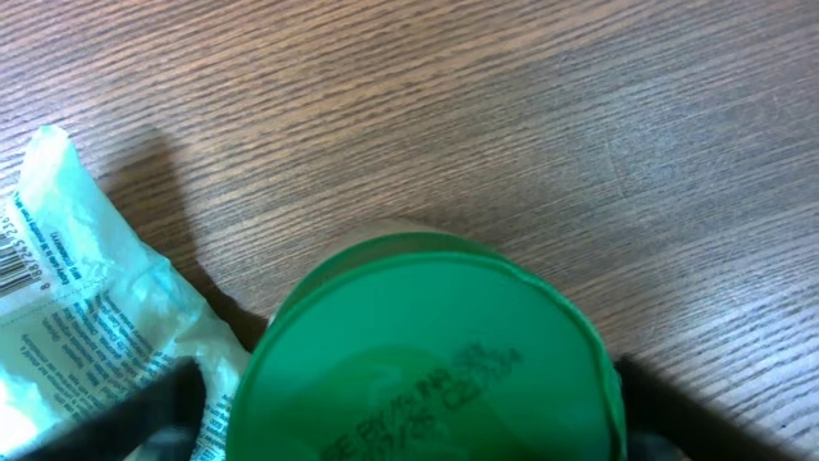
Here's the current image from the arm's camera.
Prompt: To have my jaws aim straight at the green lid located at (x=430, y=359), which way in my camera view: up or down?
Response: up

Prompt: Along the gripper's forward direction, how far do the fingertips have left to the teal packet located at (x=104, y=313)? Measure in inches. Leave out the unit.
Response: 0.9

Prompt: Give me the side offset to the teal packet located at (x=104, y=313), measured from the fingertips. Measure in inches. Leave out the unit. Positive means right.
Response: -3.3

Prompt: For this image, determine the depth of the green lid located at (x=430, y=359). Measure in inches. Leave out the unit.
Response: 2.7

